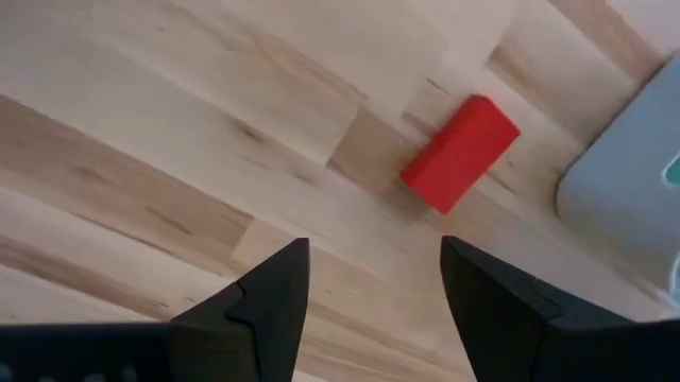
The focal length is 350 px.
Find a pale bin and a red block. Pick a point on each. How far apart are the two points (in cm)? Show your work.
Pale bin: at (627, 191), depth ~ 16.8 cm
Red block: at (458, 152), depth ~ 18.1 cm
Gap in the image plane ~ 8.2 cm
Depth gap = 18.1 - 16.8 = 1.3 cm
Distance = sqrt(gap in the image plane**2 + depth gap**2) = sqrt(8.2**2 + 1.3**2) = 8.3 cm
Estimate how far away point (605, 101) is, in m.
0.201
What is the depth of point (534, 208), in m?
0.220
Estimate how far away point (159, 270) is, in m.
0.196
